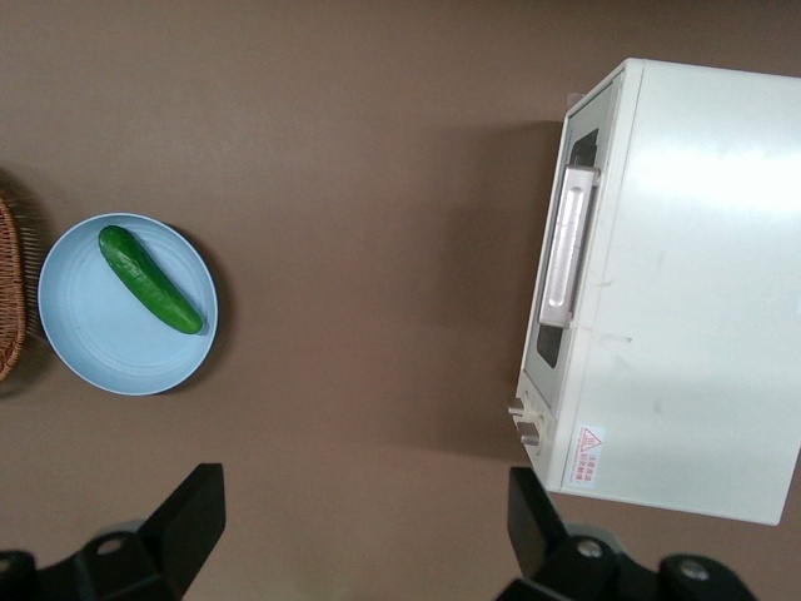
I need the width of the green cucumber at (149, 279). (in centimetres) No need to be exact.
Maybe 4 cm.
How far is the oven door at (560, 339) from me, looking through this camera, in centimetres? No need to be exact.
Depth: 42 cm.
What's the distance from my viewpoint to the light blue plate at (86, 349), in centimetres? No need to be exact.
It's about 61 cm away.
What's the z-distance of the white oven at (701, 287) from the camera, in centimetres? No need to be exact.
I'd estimate 38 cm.
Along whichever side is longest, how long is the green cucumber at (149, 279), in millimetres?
157 mm end to end.
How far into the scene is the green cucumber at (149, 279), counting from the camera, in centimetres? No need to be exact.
The green cucumber at (149, 279) sits about 56 cm away.
